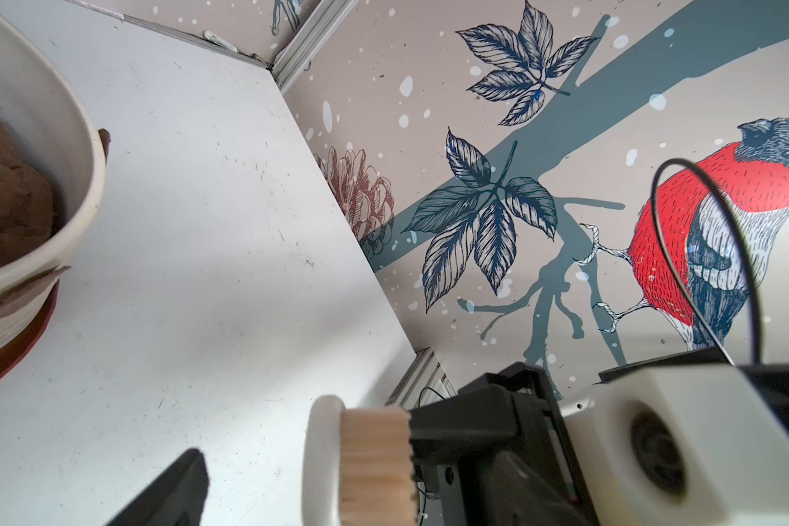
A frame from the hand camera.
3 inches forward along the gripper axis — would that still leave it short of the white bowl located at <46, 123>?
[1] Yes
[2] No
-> 1
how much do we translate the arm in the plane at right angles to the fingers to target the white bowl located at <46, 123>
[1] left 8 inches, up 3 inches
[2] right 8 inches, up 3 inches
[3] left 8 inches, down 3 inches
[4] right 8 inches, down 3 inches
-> 1
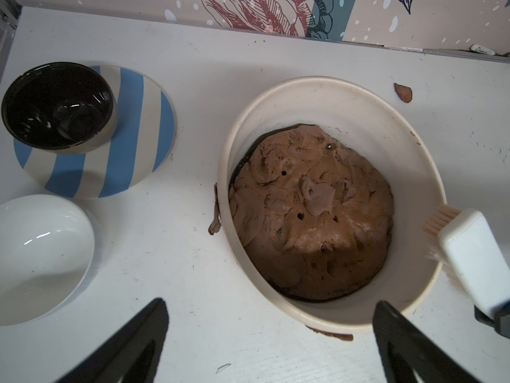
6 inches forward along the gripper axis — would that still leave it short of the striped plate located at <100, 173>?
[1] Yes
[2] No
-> 1
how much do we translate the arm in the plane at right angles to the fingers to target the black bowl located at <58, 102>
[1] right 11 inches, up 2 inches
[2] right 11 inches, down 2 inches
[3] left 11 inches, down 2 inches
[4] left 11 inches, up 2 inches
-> 4
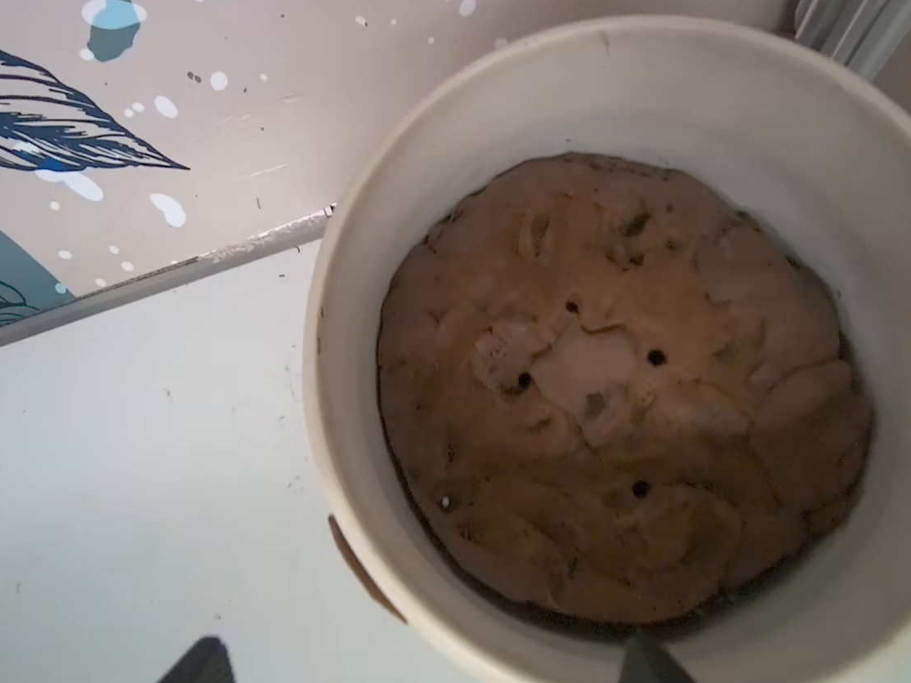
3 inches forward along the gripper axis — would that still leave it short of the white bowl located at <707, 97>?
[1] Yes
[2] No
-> 1
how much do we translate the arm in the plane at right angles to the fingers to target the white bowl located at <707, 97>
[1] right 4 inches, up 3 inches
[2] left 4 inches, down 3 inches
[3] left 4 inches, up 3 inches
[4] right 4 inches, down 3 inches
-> 1
